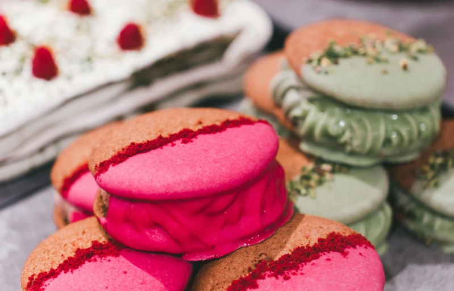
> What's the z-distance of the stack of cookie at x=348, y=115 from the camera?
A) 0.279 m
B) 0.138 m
A)
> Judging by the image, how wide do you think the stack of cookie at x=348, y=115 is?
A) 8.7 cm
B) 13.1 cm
A)
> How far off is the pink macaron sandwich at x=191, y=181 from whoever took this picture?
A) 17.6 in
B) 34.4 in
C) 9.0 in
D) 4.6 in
C)
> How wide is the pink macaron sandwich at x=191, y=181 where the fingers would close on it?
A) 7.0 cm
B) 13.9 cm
A)
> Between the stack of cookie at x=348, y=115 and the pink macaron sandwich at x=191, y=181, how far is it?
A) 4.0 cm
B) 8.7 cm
B)
